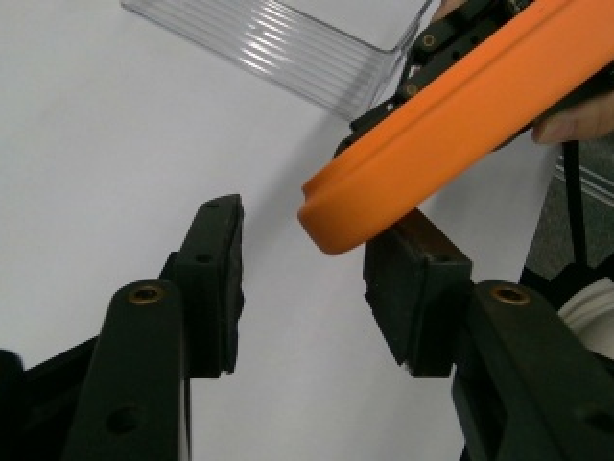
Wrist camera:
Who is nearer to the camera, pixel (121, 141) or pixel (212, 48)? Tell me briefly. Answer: Pixel (121, 141) is closer.
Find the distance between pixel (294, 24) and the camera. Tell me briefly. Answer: Pixel (294, 24) sits about 39.1 centimeters away.
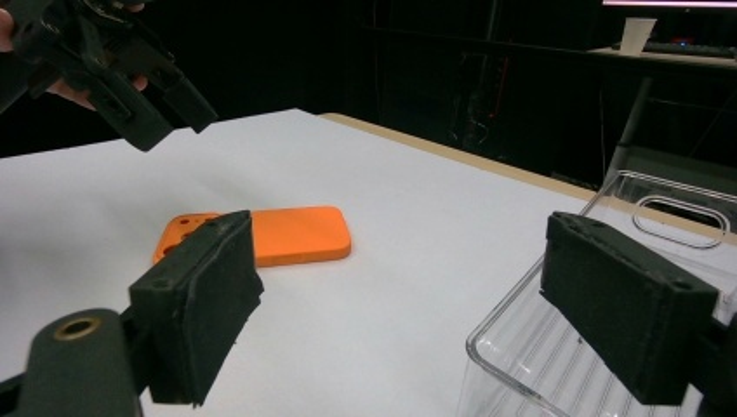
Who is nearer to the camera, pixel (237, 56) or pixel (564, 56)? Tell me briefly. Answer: Pixel (564, 56) is closer.
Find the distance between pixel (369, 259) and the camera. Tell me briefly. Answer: Pixel (369, 259) sits about 31.0 centimeters away.
